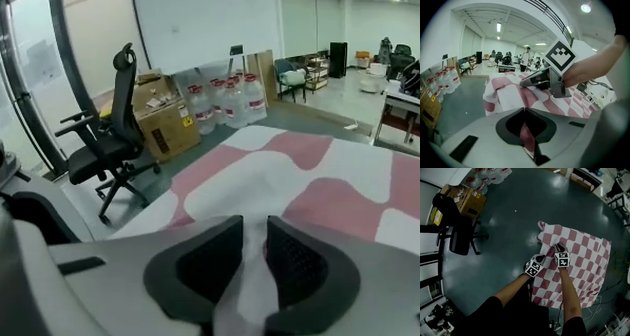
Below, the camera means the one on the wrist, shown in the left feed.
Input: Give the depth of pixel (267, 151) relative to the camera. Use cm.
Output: 16.4
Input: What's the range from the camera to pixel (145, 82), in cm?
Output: 159.6
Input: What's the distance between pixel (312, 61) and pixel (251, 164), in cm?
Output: 413.6
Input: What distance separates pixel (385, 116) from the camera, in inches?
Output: 33.9
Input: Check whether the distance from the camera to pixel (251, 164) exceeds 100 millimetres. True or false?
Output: true
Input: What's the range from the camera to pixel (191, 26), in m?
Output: 1.630
